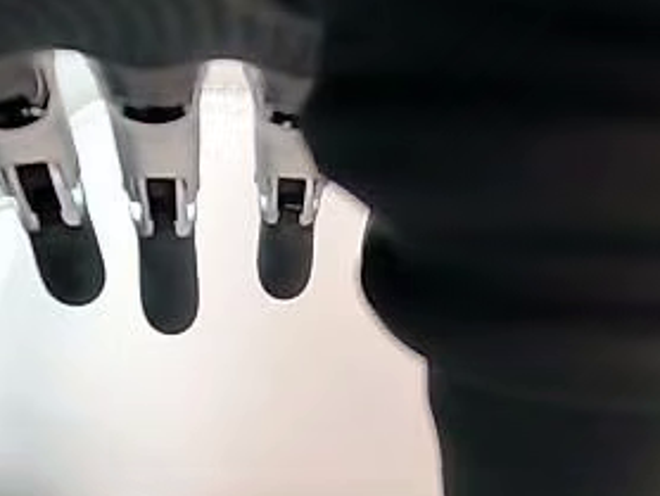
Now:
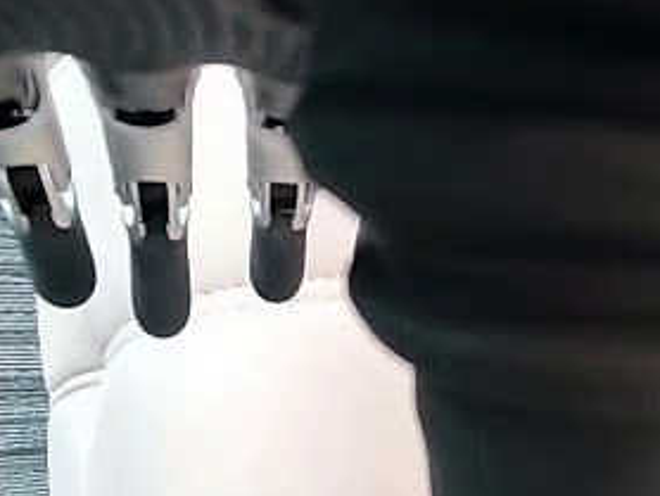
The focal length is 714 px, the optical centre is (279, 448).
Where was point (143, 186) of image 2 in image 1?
on the gripper
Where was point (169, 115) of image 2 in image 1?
on the gripper
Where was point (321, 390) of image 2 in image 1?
[246, 204]
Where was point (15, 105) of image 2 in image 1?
on the gripper
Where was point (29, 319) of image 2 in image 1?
out of view
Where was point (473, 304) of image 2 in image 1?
on the gripper
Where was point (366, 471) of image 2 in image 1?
hidden
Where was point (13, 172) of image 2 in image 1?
on the gripper
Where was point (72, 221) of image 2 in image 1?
on the gripper
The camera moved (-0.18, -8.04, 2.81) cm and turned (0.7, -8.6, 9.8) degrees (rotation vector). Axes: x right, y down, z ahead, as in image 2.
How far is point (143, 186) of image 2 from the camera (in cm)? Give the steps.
Same point in image 1: it moves with the camera, so can't triangulate
Estimated depth ≈ 14.4 cm
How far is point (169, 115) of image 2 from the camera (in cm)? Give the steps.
Same point in image 1: it moves with the camera, so can't triangulate
Estimated depth ≈ 12.5 cm
